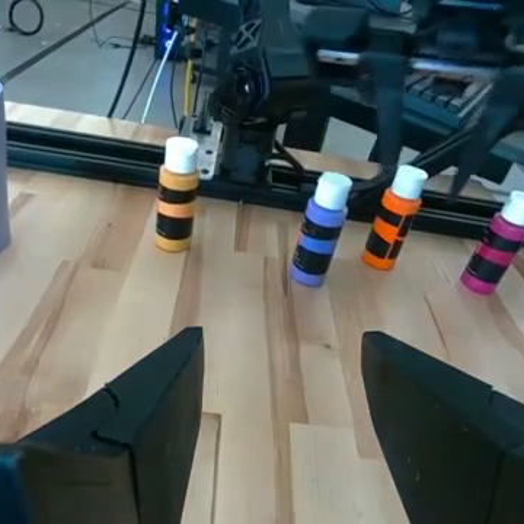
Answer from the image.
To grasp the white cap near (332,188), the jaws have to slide right.
